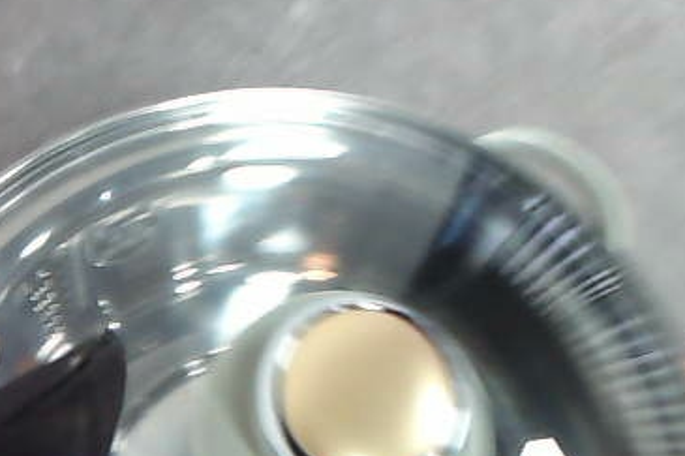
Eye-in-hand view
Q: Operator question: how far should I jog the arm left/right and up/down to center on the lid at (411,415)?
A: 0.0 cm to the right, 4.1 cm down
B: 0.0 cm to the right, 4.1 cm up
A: A
